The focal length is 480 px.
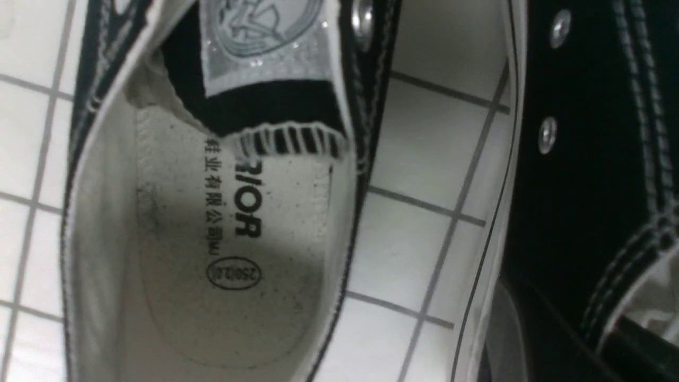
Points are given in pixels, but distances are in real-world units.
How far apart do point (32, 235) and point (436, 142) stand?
14.8 centimetres

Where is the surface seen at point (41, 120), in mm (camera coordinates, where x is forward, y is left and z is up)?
(166, 103, 26)

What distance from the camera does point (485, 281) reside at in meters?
0.174

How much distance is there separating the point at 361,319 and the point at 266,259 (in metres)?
0.047

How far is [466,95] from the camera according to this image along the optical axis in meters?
0.166

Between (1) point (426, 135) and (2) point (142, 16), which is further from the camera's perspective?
(1) point (426, 135)

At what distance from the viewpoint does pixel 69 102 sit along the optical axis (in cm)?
16.5

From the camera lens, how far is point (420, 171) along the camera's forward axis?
0.171 metres

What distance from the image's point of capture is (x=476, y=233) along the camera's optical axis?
0.575 ft

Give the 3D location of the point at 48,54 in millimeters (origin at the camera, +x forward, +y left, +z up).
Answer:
(162, 99, 48)

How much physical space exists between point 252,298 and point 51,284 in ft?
0.257

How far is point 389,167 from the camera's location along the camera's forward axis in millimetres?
170

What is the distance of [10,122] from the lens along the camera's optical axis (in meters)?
0.166

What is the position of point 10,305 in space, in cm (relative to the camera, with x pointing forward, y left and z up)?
(17.7, 12.2, -4.0)

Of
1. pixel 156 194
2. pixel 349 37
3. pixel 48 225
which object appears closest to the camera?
pixel 349 37

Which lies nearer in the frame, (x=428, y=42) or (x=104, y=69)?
(x=104, y=69)

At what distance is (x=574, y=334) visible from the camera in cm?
9.2

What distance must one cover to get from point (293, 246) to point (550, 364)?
92mm

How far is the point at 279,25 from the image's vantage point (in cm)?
8.2

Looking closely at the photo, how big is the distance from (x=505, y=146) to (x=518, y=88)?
0.069 ft

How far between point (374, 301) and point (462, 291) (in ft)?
0.108

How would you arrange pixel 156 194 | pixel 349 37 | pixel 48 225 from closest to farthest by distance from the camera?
pixel 349 37
pixel 156 194
pixel 48 225

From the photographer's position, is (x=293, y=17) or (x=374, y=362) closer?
(x=293, y=17)
